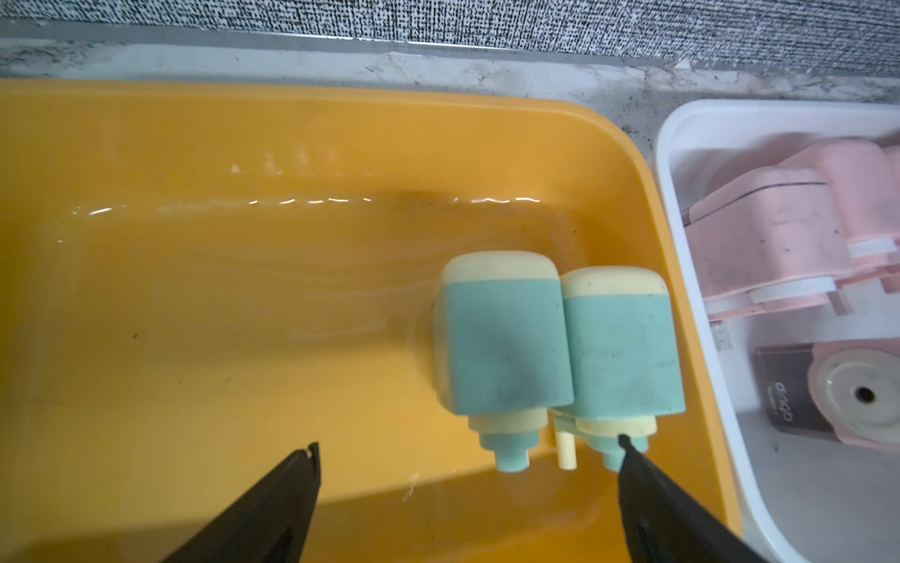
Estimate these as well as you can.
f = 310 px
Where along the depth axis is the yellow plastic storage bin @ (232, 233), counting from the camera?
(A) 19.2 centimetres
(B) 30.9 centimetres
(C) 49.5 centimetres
A
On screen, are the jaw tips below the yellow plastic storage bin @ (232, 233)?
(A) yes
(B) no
A
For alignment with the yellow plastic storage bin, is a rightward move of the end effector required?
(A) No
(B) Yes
A
